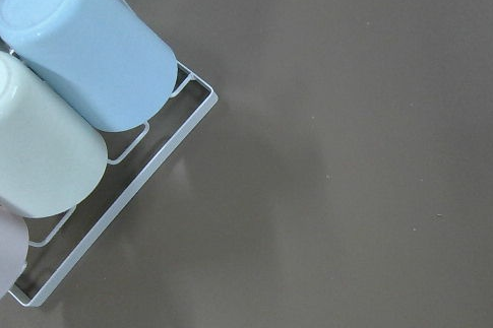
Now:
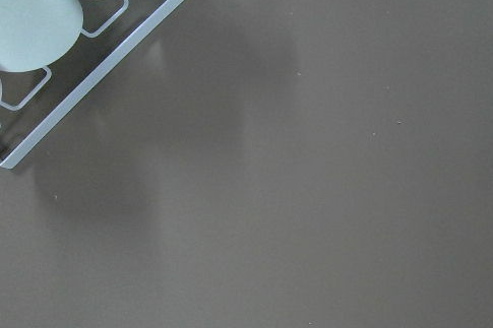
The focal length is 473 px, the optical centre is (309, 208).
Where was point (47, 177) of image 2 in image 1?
[77, 311]
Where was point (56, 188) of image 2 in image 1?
[87, 322]
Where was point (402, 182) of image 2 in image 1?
[451, 278]
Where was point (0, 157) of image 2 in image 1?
[28, 296]
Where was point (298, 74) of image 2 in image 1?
[326, 177]
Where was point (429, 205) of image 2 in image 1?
[485, 301]
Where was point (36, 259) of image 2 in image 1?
out of view
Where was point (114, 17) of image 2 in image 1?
[136, 142]
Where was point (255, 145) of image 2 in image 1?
[290, 255]
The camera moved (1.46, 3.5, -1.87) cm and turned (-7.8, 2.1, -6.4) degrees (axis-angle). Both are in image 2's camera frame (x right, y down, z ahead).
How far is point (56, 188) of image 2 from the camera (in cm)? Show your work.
Same point in image 1: (87, 322)
Lens distortion: small
With the camera's turn undone = (87, 322) rotated by (7.8, -2.1, 6.4) degrees = (62, 231)
Shift in y = 231 - 188 = 43 px
Pixels from centre = 231 - 208 = 23 px
Depth = (focal length × move down - pixels from centre × move ahead) / shift = (473 × 3.5 - 23 × (-1.87)) / 43 = (1655.5 - (-43.01)) / 43 = 1698.51 / 43 = 39.5 cm
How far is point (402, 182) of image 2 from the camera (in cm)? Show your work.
Same point in image 1: (451, 278)
Lens distortion: small
With the camera's turn undone = (451, 278) rotated by (7.8, -2.1, 6.4) degrees = (426, 227)
Shift in y = 227 - 182 = 45 px
Pixels from centre = 227 - 208 = 19 px
Depth = (focal length × move down - pixels from centre × move ahead) / shift = (473 × 3.5 - 19 × (-1.87)) / 45 = (1655.5 - (-35.53)) / 45 = 1691.03 / 45 = 37.6 cm
